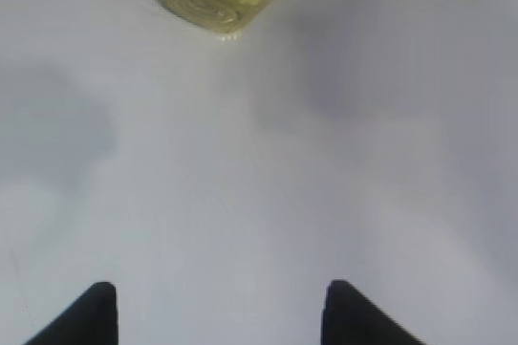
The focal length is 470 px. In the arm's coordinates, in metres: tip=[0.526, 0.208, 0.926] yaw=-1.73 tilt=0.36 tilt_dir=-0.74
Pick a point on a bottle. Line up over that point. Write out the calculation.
Bottle: pixel (222, 4)
Where the gripper would land: (161, 225)
Offset right in the image ~ 0.028 m
Offset up in the image ~ 0.119 m
Image right, in the arm's axes = (cos(yaw), sin(yaw)) = (cos(-1.73), sin(-1.73)) = (-0.159, -0.987)
Image up, in the arm's axes = (-sin(yaw), cos(yaw)) = (0.987, -0.159)
Move = offset right * image right + offset up * image up = 0.028 * (-0.159, -0.987) + 0.119 * (0.987, -0.159) = (0.113, -0.047) m
New position = tip + move = (0.526, 0.208) + (0.113, -0.047) = (0.639, 0.161) m
Distance to move = sqrt(0.113**2 + (-0.047)**2) = 0.122 m
Already lined up (within 0.02 m)? 0.122 >= 0.02, so no
